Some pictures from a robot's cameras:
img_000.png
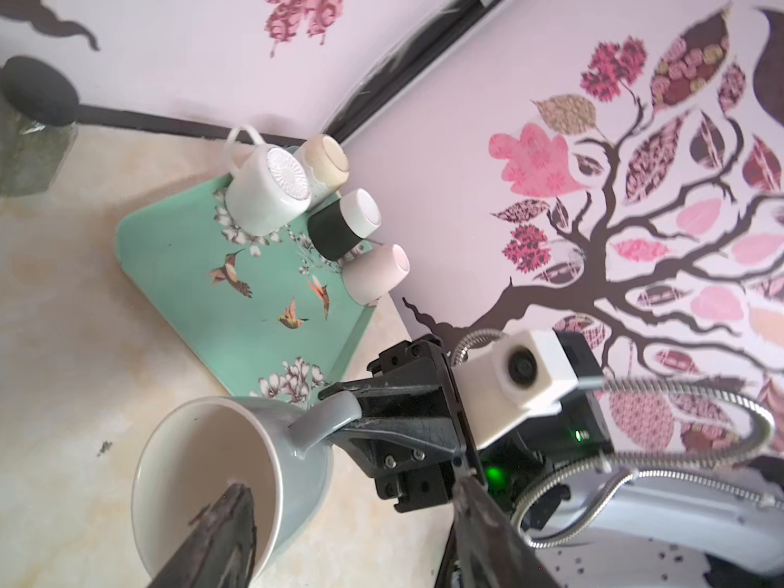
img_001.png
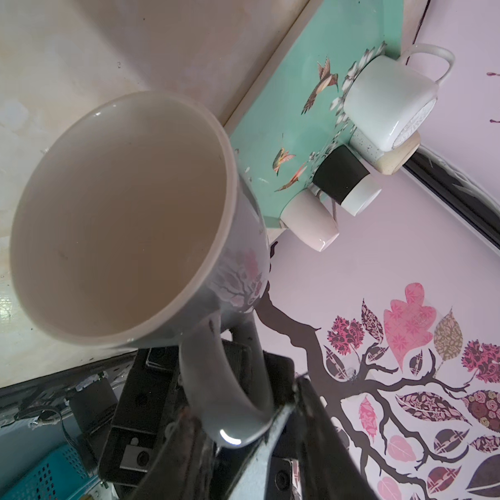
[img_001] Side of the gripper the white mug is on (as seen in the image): right
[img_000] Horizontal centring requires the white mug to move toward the right.
